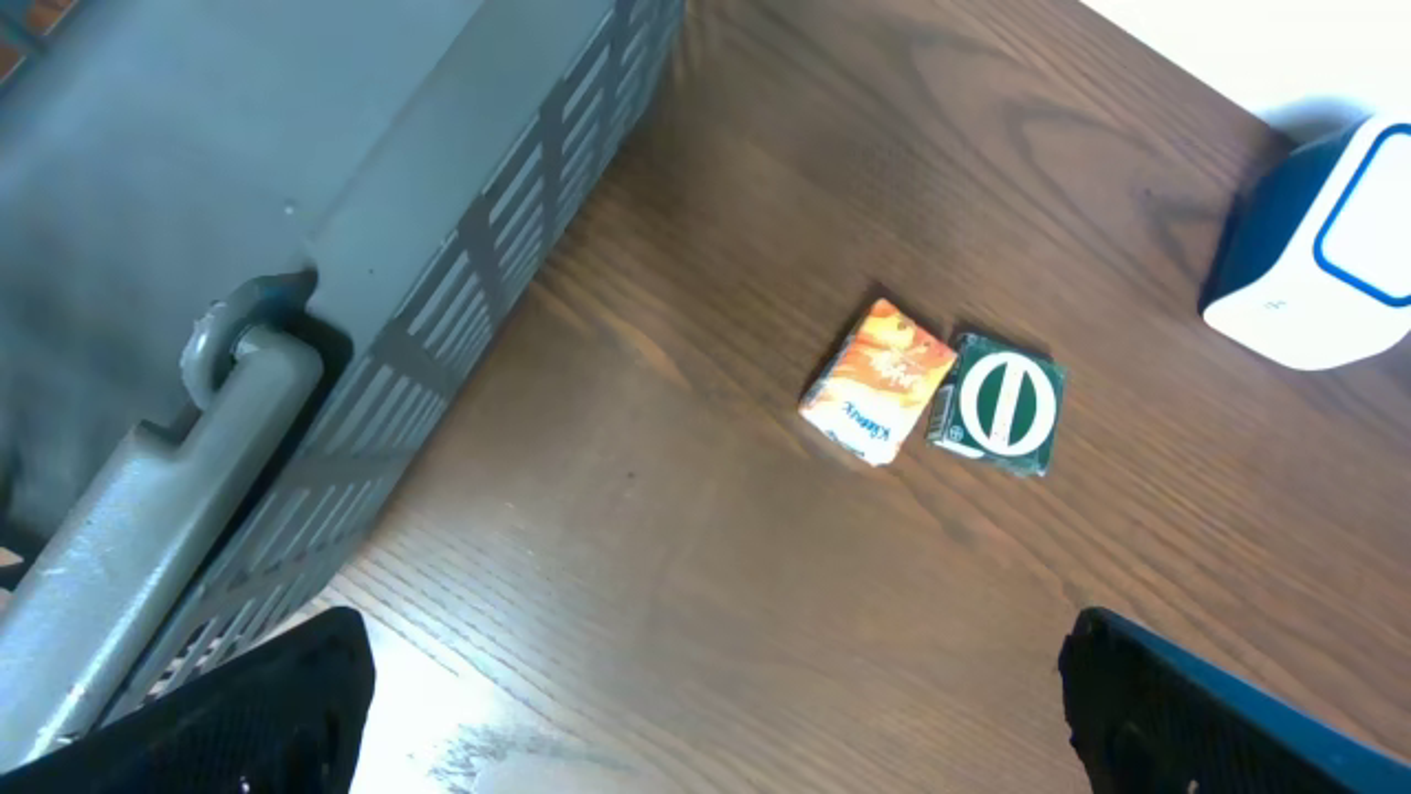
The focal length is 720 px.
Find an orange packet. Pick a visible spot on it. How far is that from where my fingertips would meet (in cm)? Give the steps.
Where the fingertips would meet: at (704, 652), depth ~ 9.5 cm
Orange packet: at (876, 380), depth ~ 37.1 cm
Forward = object depth - fingertip depth = 37.1 - 9.5 = 27.6 cm
Right of the fingertips ~ 8.6 cm
Down from the fingertips ~ -4.3 cm
Distance = sqrt(forward**2 + right**2 + down**2) = sqrt(27.6**2 + 8.6**2 + (-4.3)**2) = 29.2 cm
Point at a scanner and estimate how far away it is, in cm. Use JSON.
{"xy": [1323, 243], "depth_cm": 38.5}
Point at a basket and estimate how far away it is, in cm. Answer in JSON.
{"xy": [331, 221], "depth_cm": 16.8}
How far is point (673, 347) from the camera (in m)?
0.39
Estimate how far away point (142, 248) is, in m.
0.35
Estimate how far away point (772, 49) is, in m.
0.42
